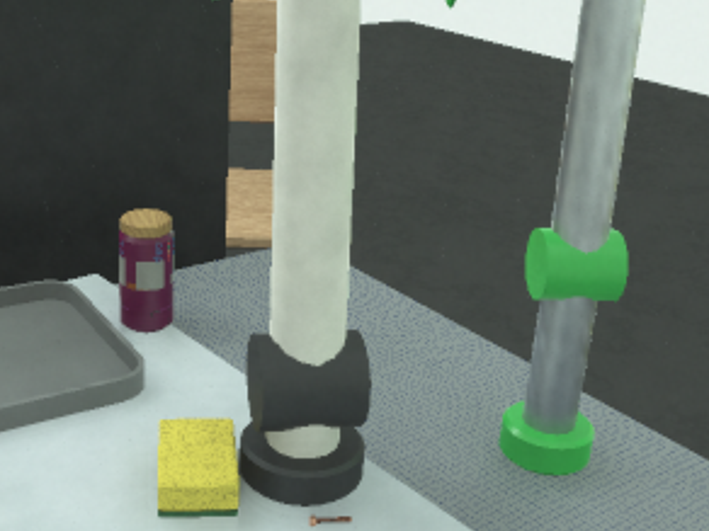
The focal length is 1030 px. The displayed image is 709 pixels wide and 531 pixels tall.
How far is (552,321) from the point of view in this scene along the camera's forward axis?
2.987 ft

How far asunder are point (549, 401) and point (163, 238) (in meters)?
0.439

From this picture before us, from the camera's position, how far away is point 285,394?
2.745 ft

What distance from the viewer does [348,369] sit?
85.2 centimetres

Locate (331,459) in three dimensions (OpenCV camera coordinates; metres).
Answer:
(-0.020, 0.165, 0.878)

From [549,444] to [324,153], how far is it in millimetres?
344

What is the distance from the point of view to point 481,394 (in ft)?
3.531

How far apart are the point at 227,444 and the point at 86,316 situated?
33.4 centimetres

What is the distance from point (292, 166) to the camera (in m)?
0.801

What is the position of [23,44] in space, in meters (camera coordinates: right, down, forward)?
(-0.424, -0.283, 1.290)

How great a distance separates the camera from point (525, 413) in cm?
96.1

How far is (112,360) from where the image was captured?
1069mm

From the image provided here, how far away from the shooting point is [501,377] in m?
1.113

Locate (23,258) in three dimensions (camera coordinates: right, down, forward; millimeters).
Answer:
(-458, -10, 1395)

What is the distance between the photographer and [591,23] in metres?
0.824
